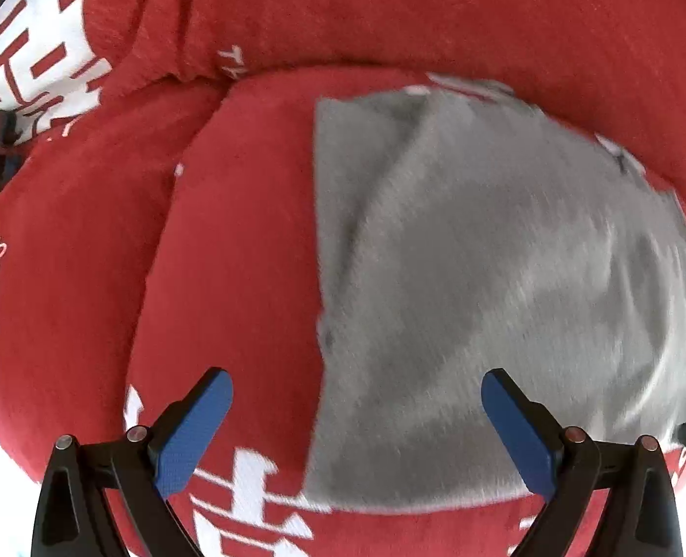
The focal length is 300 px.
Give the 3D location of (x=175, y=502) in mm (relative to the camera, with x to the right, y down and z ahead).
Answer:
(-124, 161, 147)

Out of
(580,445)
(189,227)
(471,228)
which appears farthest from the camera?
(189,227)

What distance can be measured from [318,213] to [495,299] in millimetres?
107

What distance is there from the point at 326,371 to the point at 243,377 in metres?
0.058

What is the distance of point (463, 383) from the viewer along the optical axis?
0.433 ft

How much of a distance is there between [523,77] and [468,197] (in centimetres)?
15.1

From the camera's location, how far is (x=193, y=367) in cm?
17.1

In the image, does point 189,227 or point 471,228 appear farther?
point 189,227

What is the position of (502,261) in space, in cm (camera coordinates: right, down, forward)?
(8.3, -0.9, 14.3)

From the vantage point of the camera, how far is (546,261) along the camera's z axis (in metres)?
0.140

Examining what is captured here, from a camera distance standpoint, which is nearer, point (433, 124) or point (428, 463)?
point (428, 463)

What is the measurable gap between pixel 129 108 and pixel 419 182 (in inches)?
11.84

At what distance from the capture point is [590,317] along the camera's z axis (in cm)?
13.6

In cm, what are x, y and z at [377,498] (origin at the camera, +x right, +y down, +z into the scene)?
(1.6, 10.9, 11.9)

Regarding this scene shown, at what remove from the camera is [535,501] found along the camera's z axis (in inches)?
5.10

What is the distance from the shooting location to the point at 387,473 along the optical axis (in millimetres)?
124

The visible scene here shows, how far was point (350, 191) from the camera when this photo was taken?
16.9 centimetres

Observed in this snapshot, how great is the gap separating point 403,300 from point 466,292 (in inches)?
1.28

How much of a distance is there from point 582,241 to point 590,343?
6.2 cm

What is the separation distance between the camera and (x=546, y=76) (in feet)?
0.543

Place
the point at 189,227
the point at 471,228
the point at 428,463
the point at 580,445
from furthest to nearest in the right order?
1. the point at 189,227
2. the point at 471,228
3. the point at 428,463
4. the point at 580,445

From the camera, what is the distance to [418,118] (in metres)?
0.190
